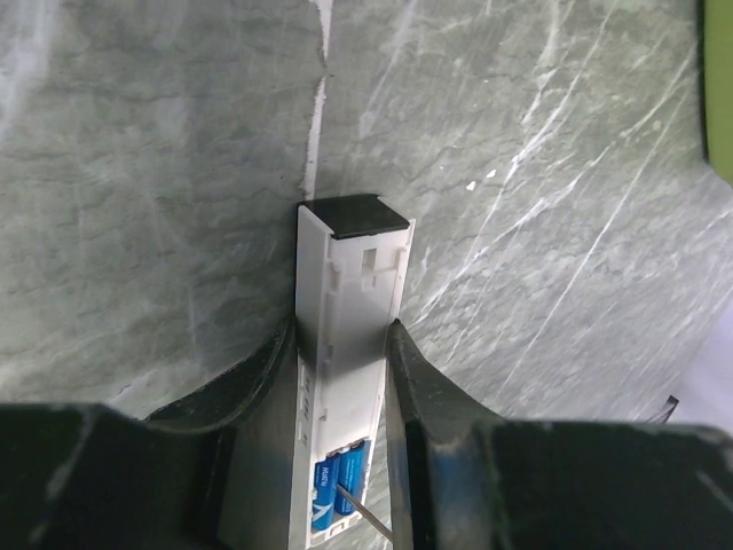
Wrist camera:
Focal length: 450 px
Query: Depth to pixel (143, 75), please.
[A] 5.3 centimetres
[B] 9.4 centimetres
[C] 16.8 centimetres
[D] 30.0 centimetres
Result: B
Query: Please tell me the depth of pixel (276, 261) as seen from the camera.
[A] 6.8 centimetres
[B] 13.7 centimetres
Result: B
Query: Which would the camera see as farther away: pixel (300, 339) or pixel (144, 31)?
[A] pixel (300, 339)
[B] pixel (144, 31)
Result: A
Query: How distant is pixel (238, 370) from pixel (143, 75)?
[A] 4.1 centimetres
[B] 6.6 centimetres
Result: B
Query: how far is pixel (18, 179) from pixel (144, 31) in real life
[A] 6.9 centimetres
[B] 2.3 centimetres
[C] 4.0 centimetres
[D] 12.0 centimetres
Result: C
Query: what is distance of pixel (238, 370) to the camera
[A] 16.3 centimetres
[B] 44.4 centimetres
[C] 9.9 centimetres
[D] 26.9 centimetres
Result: C
